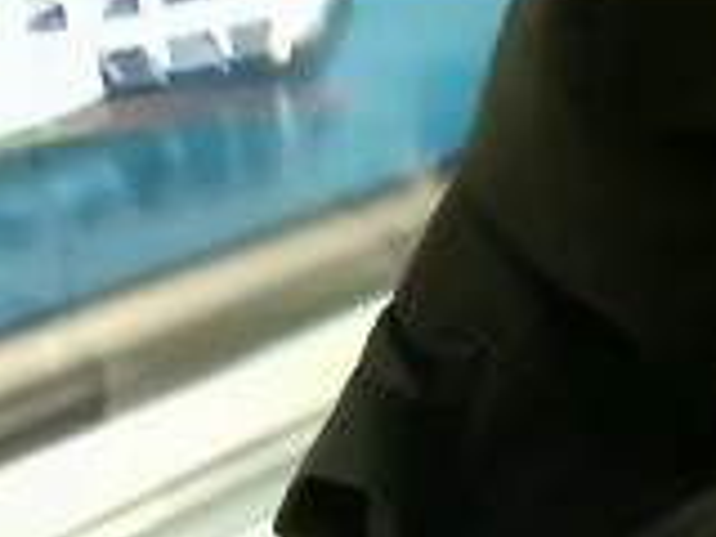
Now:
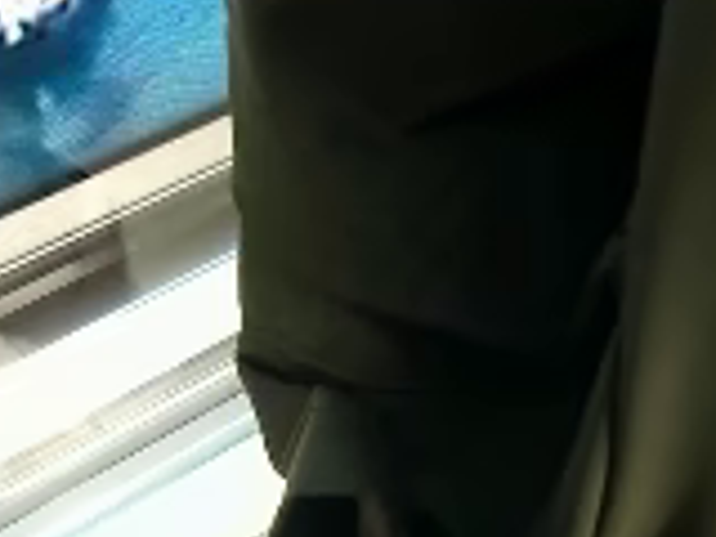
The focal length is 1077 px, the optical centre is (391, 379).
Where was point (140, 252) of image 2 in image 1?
[240, 329]
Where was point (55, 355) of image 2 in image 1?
[158, 414]
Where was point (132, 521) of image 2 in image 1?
out of view
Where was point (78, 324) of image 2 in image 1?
[180, 388]
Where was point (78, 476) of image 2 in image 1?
[157, 532]
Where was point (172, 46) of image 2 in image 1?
[291, 155]
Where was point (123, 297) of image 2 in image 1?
[220, 367]
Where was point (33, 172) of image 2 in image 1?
[168, 249]
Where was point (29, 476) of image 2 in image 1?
[117, 527]
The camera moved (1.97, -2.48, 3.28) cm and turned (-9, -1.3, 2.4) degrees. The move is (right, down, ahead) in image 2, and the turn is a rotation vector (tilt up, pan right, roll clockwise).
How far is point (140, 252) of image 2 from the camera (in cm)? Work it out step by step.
In image 1: (240, 329)
Lens distortion: small
Without the rotation = (240, 329) rotated by (9, 1.3, -2.4) degrees = (257, 163)
Shift in x = 257 - 140 = 117 px
Pixels from centre = 257 - 391 = -134 px
Depth = (focal length × move right - pixels from centre × move ahead) / shift = (1077 × 1.97 - (-134) × 3.28) / 117 = (2121.69 - (-439.52)) / 117 = 2561.21 / 117 = 21.9 cm
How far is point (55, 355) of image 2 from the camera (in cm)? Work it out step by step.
In image 1: (158, 414)
Lens distortion: small
Without the rotation = (158, 414) rotated by (9, 1.3, -2.4) degrees = (180, 254)
Shift in x = 180 - 55 = 125 px
Pixels from centre = 180 - 391 = -211 px
Depth = (focal length × move right - pixels from centre × move ahead) / shift = (1077 × 1.97 - (-211) × 3.28) / 125 = (2121.69 - (-692.08)) / 125 = 2813.77 / 125 = 22.5 cm
